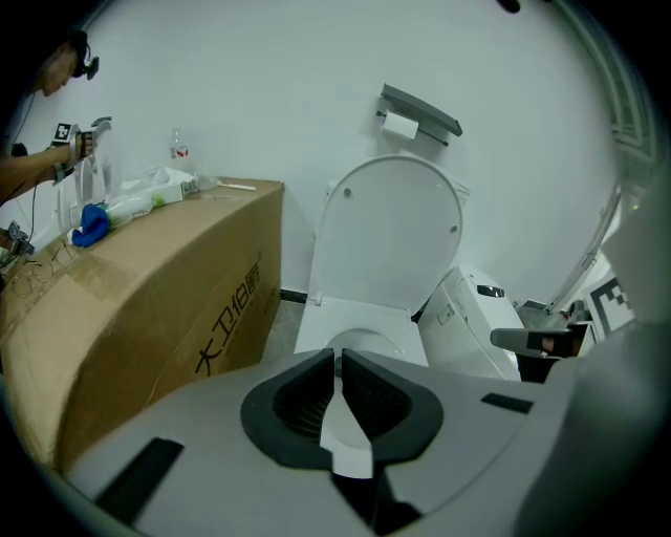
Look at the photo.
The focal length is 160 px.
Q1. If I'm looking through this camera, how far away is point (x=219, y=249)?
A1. 0.27 m.

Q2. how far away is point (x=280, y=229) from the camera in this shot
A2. 0.66 m.

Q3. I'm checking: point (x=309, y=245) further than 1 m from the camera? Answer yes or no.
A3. No.

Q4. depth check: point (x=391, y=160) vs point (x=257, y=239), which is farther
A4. Point (x=257, y=239).

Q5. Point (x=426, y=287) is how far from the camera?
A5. 0.43 m.

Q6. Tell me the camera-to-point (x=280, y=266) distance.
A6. 0.78 m.

